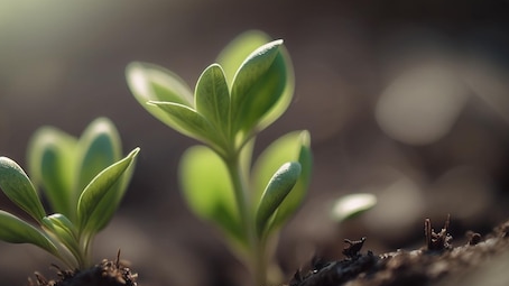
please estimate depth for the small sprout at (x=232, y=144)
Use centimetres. About 17.3 centimetres from the camera.
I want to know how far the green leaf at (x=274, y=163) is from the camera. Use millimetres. It's 193 millimetres away.
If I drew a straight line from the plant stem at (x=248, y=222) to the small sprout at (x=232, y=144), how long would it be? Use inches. I get 0.7 inches.
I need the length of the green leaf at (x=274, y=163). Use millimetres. That's around 22 millimetres.
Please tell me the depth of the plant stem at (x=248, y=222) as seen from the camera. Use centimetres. That's 17.8 centimetres.
